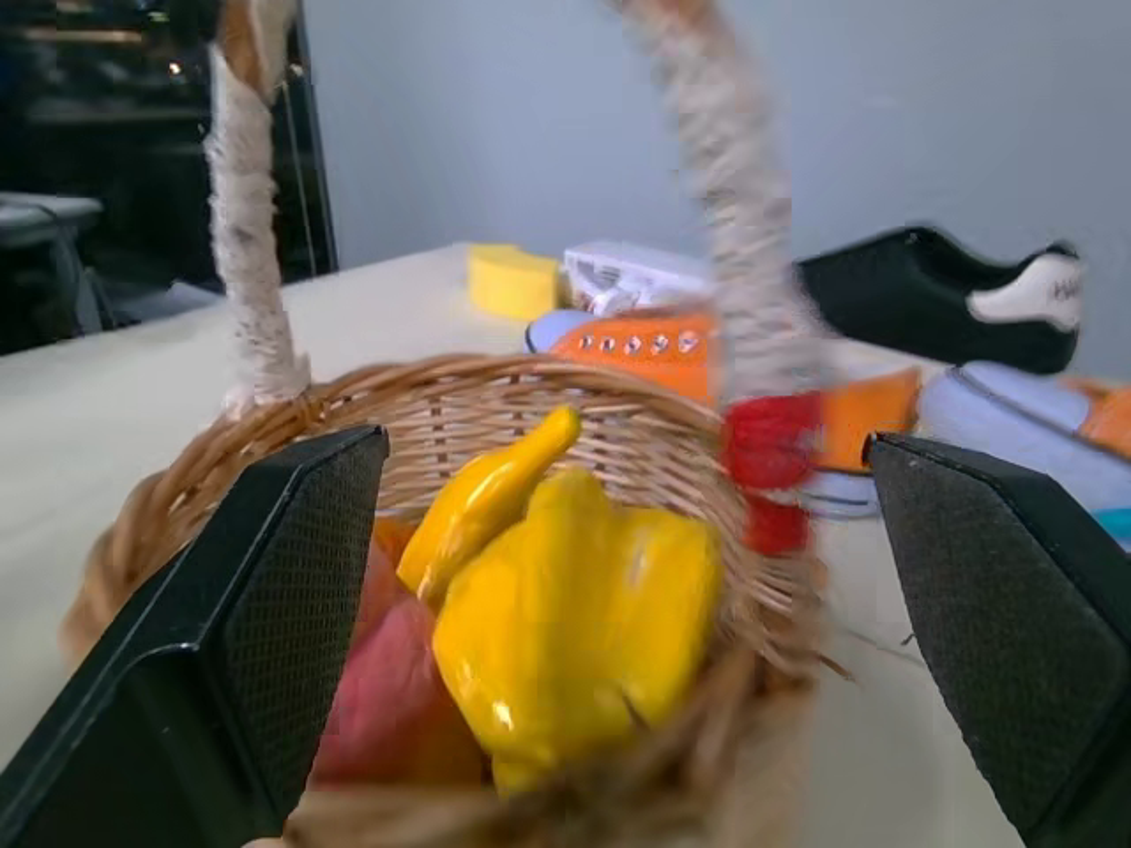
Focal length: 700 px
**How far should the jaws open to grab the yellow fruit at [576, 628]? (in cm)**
7.6 centimetres

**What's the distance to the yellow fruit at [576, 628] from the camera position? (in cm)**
15.5 centimetres

